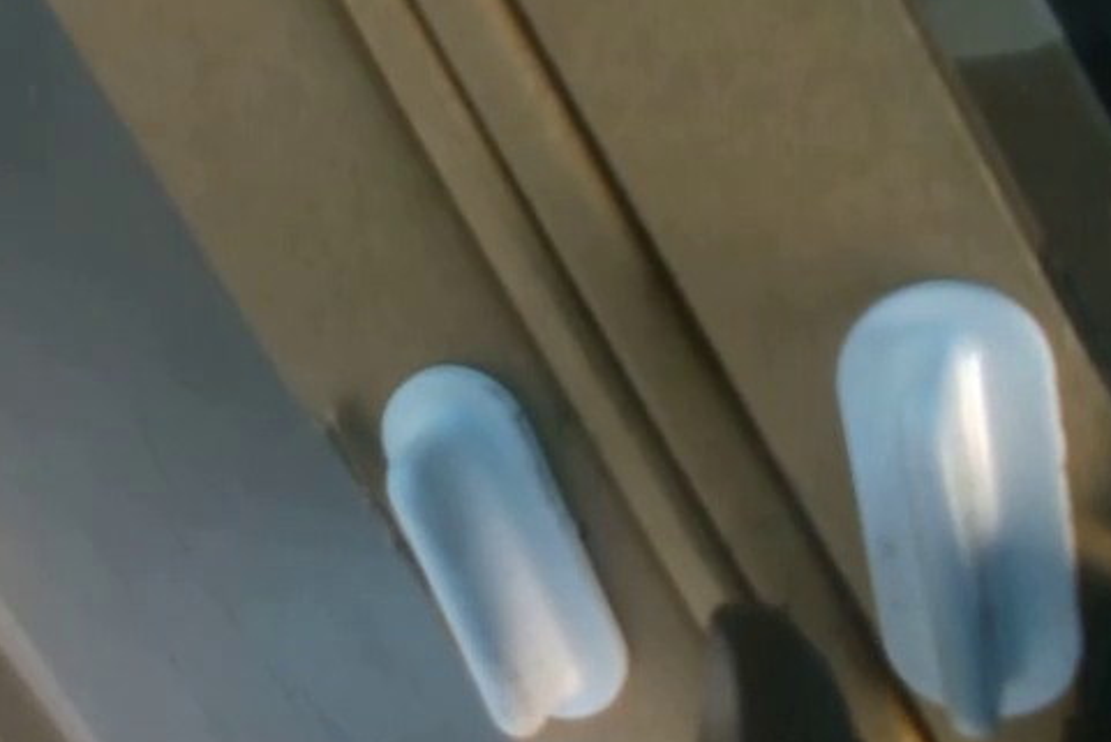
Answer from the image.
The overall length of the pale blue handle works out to 3.7 centimeters.
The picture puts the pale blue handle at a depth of 10.8 centimeters.
